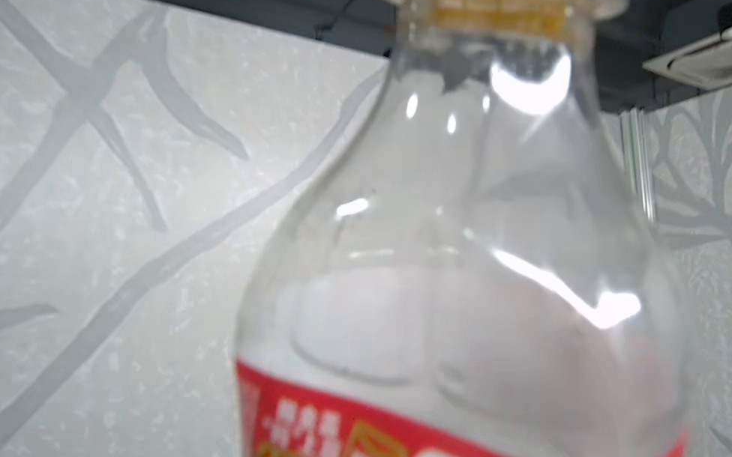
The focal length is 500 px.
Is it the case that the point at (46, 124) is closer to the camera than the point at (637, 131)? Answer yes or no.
yes
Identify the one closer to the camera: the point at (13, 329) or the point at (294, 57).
the point at (13, 329)
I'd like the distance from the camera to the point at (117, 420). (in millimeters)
482 mm
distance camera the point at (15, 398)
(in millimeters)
454 mm
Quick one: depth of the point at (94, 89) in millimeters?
494 mm
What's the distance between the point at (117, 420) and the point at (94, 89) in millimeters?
274 mm
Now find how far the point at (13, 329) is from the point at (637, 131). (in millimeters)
859 mm
